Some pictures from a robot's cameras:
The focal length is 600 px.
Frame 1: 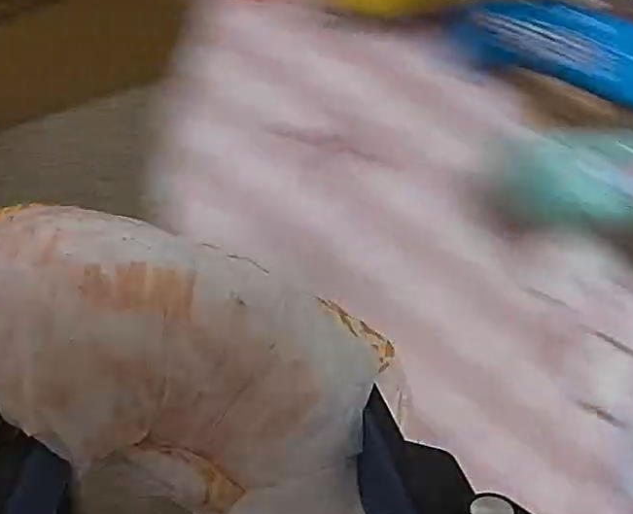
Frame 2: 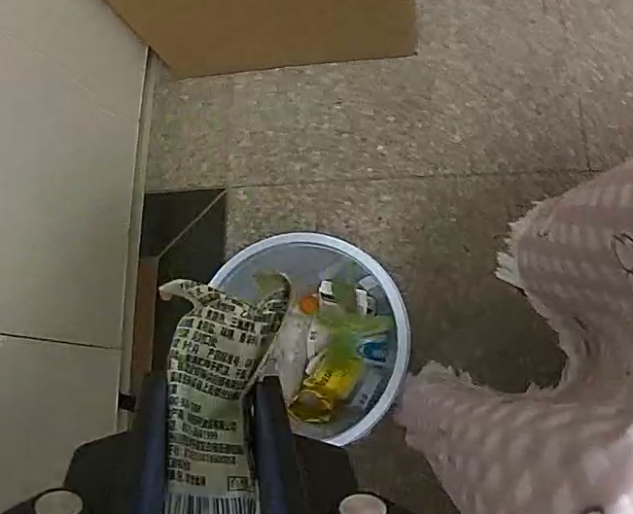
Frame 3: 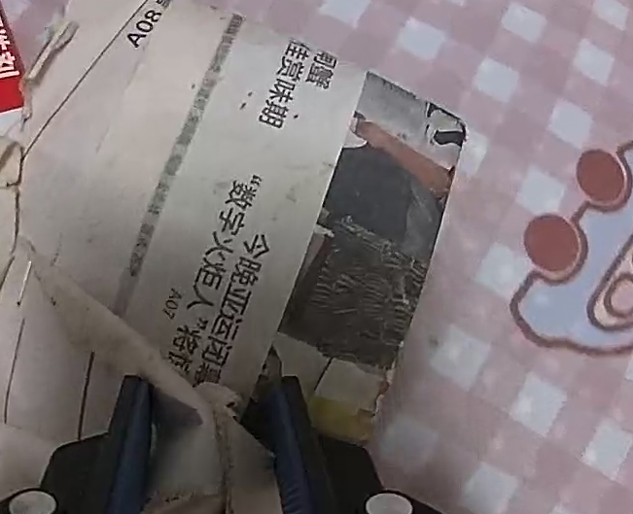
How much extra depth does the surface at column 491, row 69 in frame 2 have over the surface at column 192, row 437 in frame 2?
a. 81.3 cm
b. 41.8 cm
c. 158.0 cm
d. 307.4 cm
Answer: a
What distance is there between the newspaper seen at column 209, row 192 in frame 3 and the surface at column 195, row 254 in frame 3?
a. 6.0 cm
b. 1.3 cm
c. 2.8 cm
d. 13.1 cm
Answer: b
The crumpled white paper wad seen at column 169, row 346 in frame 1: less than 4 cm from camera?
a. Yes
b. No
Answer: b
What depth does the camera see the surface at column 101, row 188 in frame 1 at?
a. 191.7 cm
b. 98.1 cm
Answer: b
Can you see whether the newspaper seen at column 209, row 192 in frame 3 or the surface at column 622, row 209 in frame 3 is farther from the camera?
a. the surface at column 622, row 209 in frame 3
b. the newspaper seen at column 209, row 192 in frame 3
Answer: a
